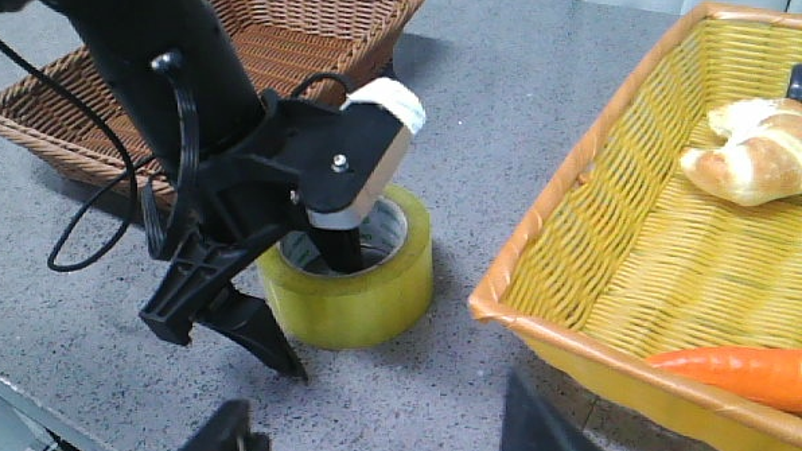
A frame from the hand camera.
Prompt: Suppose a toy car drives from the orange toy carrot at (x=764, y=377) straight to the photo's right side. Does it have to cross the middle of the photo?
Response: no

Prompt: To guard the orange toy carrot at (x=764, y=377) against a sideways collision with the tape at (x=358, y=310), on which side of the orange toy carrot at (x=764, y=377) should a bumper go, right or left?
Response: left

